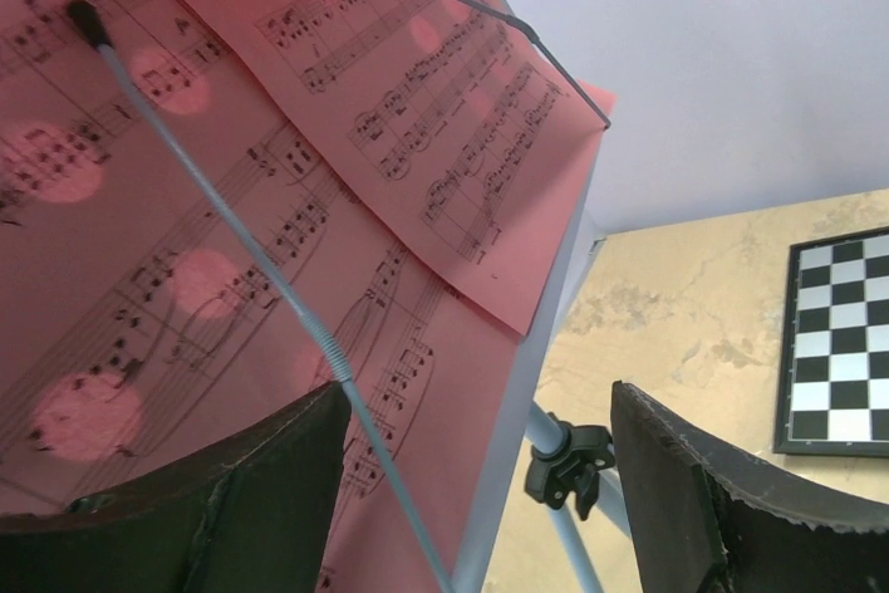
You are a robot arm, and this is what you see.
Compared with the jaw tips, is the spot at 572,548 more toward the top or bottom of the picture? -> Bottom
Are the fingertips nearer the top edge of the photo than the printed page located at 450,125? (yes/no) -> No
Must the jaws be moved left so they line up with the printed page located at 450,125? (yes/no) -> Yes
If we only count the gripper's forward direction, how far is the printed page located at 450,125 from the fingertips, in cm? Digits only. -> 15.1
